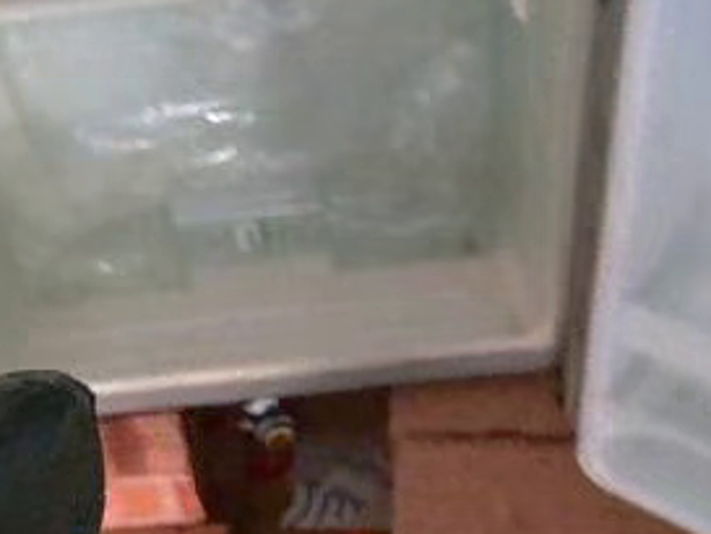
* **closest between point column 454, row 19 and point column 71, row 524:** Point column 71, row 524.
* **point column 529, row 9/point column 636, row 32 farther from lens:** Point column 529, row 9.
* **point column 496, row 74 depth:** 65.5 cm.
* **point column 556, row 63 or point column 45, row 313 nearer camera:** Point column 556, row 63.
